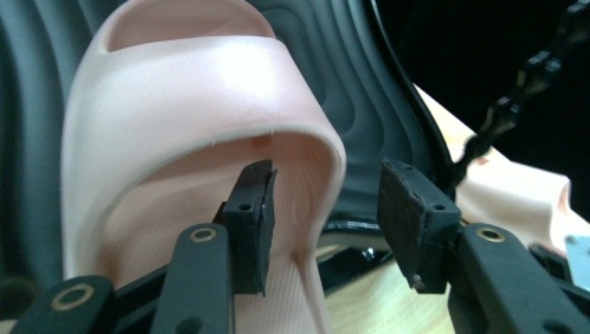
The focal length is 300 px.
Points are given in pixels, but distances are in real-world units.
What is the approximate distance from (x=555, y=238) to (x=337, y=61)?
303 millimetres

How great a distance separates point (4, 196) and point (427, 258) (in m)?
0.17

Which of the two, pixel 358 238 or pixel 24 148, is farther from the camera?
pixel 358 238

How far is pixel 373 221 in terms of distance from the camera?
191 millimetres

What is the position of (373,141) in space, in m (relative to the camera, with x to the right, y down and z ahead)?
(0.060, -0.020, 0.231)

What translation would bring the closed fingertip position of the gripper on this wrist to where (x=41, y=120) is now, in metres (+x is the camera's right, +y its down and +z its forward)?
(-0.132, -0.030, 0.031)

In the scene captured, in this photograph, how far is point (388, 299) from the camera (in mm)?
271

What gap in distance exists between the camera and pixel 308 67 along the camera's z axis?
0.23m

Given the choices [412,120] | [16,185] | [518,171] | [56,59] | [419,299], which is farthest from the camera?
[518,171]

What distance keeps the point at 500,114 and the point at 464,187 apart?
0.587ft

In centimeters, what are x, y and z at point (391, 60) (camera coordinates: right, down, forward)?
(8.1, -8.9, 25.2)

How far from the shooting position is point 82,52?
0.16 meters

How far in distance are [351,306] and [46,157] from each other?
239 millimetres

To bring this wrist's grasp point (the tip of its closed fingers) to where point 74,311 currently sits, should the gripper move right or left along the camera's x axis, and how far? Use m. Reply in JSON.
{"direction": "left", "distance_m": 0.047}

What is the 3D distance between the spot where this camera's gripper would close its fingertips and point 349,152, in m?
0.11

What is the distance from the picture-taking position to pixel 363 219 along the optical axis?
190 millimetres

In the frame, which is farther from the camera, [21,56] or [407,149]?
[407,149]

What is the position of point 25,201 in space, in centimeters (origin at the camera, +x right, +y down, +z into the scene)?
(-11.9, 1.5, 13.2)

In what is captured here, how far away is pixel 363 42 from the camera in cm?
25.4

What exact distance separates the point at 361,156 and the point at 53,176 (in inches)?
7.16

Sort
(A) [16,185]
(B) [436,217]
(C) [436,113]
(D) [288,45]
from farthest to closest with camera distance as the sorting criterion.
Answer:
(C) [436,113] → (D) [288,45] → (A) [16,185] → (B) [436,217]

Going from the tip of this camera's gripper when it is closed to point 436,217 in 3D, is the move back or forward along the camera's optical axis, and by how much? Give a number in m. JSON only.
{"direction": "back", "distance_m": 0.040}

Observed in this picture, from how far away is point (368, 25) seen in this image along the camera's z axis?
259mm

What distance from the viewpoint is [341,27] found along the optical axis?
24.9 cm

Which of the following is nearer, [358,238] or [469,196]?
[358,238]

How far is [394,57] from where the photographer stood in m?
0.25
